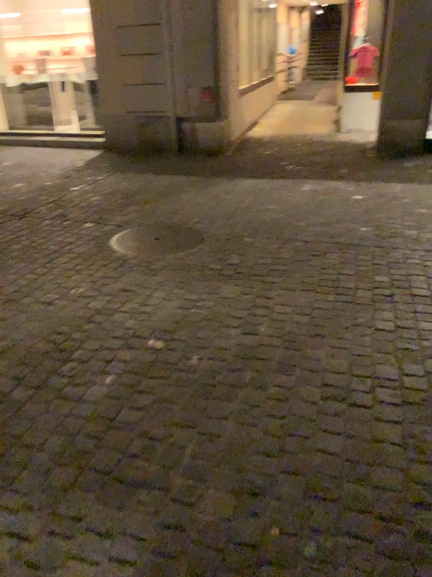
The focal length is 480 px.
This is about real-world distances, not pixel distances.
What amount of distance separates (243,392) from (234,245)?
1.74 m

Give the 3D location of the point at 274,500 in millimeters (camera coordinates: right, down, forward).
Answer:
(186, 682, 1494)

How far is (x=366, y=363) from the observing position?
2123 millimetres

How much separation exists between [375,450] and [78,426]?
109 centimetres

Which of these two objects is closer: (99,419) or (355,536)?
(355,536)

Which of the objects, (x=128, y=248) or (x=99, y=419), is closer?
(x=99, y=419)

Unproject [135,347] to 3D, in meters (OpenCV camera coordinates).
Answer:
(-0.38, 0.31, 2.28)

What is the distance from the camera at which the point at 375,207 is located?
14.2 ft

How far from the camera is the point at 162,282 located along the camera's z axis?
2.97 metres

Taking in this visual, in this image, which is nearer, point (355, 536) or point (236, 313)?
point (355, 536)

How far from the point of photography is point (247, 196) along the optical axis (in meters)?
4.80

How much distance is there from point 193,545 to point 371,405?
0.88 metres

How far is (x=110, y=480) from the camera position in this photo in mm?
1576

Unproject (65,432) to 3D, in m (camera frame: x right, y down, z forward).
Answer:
(-0.56, 0.56, 1.78)

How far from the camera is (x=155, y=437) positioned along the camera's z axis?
1742 mm

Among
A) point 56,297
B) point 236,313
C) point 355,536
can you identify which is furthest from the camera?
point 56,297

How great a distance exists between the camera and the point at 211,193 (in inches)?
194

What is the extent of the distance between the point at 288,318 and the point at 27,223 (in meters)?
2.71

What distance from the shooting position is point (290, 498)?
150cm

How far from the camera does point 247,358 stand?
7.14 feet

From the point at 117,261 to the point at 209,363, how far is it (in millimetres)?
1437

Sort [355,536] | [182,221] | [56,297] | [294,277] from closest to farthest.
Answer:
[355,536]
[56,297]
[294,277]
[182,221]

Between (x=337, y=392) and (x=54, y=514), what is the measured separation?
114 cm
